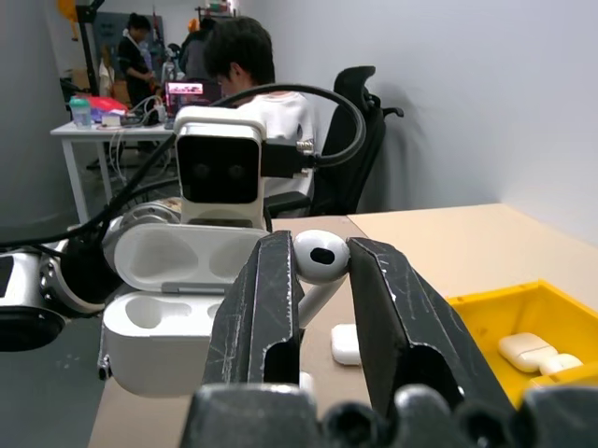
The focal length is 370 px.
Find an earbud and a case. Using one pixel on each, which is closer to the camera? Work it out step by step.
Earbud: pixel (320, 251), depth ≈ 9.8 cm
Case: pixel (181, 268), depth ≈ 15.1 cm
Compare the depths: 9.8 < 15.1
Closer: earbud
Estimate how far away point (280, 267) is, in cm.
7.5
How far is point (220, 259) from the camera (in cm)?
16.1
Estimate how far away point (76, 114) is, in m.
1.493
